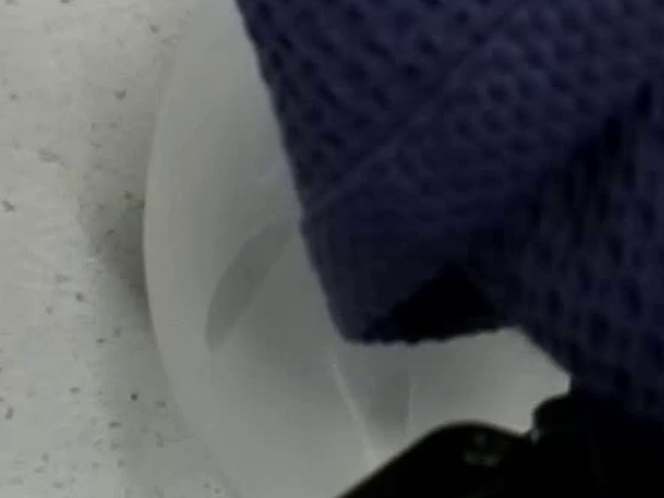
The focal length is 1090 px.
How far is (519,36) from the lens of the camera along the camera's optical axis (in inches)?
4.71

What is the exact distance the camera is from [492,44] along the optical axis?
0.396 feet

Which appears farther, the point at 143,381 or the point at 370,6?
the point at 143,381

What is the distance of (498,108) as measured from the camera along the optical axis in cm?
12.1

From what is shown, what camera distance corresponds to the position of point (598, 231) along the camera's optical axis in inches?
4.77

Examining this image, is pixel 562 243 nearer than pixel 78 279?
Yes

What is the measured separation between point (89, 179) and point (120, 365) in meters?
0.052

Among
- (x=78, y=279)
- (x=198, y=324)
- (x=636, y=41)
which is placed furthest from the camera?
(x=78, y=279)

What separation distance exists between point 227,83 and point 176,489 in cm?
15.7

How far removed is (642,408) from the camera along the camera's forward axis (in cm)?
11.8

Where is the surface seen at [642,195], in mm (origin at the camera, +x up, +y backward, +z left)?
(6, -118, -34)

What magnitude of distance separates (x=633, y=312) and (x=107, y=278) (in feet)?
0.601

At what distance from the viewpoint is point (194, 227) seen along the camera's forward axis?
199mm

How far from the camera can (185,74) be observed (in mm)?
176

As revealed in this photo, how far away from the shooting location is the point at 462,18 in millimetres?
123

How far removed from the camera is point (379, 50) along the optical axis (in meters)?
0.127

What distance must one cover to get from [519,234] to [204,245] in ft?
0.293

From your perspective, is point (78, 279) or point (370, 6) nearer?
point (370, 6)

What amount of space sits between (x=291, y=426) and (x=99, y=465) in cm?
9.2

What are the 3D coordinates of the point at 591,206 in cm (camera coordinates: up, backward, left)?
(0.5, -12.2, -3.0)

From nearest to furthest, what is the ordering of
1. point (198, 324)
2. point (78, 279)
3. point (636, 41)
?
point (636, 41), point (198, 324), point (78, 279)

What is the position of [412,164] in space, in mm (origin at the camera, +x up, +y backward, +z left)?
(10, -127, -10)

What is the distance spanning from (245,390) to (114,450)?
0.299 feet
